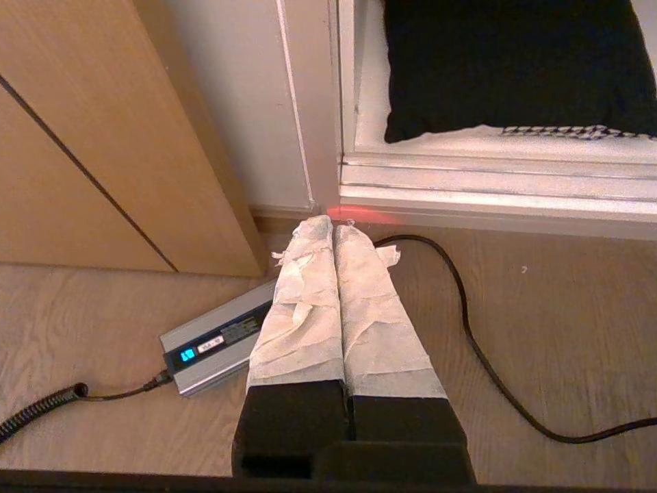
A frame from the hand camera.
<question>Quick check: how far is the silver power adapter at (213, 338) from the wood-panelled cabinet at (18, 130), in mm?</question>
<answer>Approximately 396 mm</answer>
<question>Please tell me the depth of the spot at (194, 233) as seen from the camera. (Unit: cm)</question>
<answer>Approximately 62.8 cm</answer>
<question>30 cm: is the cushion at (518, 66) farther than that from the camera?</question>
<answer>Yes</answer>
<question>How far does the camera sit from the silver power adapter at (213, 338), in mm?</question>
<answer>Approximately 692 mm</answer>
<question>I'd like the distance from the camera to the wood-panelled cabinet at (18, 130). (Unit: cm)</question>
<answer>Approximately 44.0 cm</answer>
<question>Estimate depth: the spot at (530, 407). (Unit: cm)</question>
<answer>Approximately 68.3 cm</answer>
